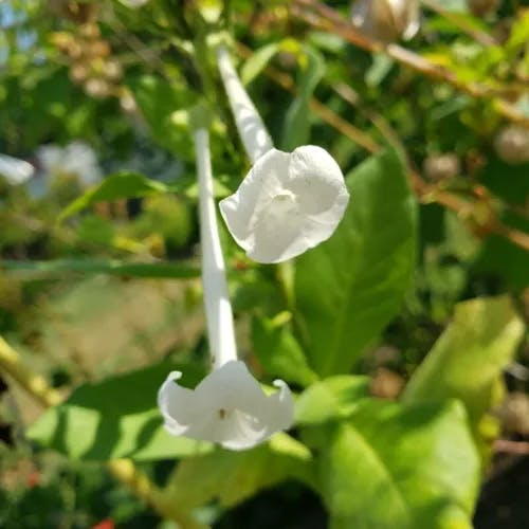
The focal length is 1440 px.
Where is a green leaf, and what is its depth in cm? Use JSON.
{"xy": [359, 267], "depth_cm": 45.7}
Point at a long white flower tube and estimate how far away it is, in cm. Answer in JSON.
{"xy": [227, 380], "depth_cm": 34.9}
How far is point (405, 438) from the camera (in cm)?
41.2
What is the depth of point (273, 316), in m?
0.458
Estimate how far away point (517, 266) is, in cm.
61.7
